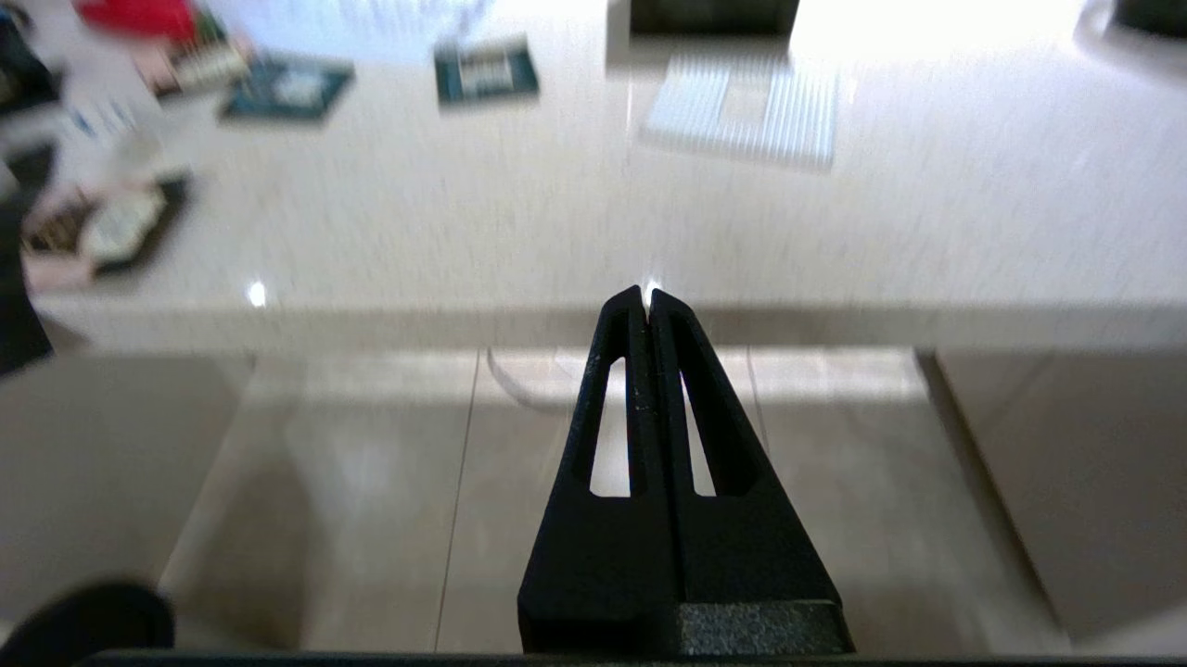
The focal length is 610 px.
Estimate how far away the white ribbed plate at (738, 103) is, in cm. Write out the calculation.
Physical span ~ 12.1 cm
Edge pixels: (660, 92), (834, 117)
Apparent span = sqrt((834 - 660)**2 + (117 - 92)**2) = 176 px
Distance from the camera = focal length * physical span / apparent span = 610 * 12.1 / 176 = 41.9 cm
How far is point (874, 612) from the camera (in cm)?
97.4
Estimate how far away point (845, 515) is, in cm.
107.9
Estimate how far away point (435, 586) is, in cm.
103.0
